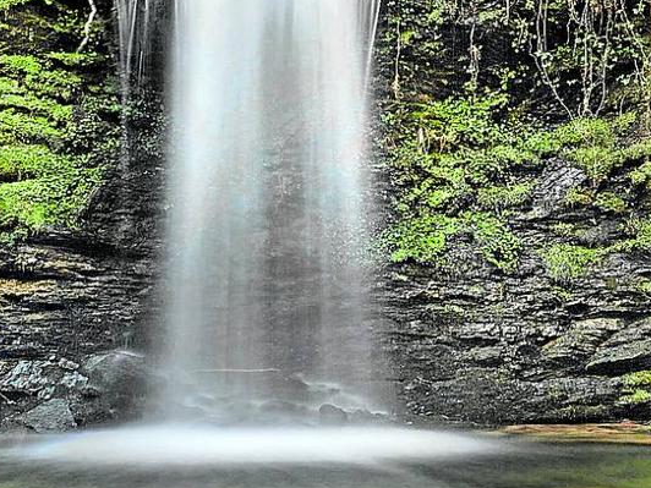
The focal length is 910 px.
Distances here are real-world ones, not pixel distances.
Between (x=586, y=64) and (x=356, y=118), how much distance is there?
2.95 meters

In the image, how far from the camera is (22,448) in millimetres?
8111

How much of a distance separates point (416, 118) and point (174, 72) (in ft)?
9.90

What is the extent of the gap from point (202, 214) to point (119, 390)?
2320 mm

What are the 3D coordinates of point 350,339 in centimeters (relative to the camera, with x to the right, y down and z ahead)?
(31, 108, 1046)

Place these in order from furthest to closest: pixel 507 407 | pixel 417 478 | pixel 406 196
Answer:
pixel 406 196 > pixel 507 407 > pixel 417 478

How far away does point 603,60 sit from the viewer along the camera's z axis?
35.4 feet

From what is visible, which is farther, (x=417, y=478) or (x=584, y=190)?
(x=584, y=190)

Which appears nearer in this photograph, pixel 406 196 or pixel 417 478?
pixel 417 478

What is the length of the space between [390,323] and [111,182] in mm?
3642

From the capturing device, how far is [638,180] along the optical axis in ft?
32.6

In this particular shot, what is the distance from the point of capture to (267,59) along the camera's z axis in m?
11.3

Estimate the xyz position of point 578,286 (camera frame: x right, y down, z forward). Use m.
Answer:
(2.79, 0.48, 9.77)

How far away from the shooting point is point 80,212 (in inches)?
419

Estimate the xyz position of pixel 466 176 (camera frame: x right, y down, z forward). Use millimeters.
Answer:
(1732, -824, 10954)

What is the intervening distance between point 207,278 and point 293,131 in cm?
206

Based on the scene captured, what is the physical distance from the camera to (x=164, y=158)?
11.2 m

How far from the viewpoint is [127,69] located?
11451mm

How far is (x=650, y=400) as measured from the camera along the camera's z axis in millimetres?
8785

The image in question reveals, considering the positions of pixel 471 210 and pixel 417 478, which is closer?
pixel 417 478

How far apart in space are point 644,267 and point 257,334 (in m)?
4.44

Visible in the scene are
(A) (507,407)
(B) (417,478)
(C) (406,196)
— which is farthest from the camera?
(C) (406,196)

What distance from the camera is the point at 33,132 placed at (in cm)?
1094
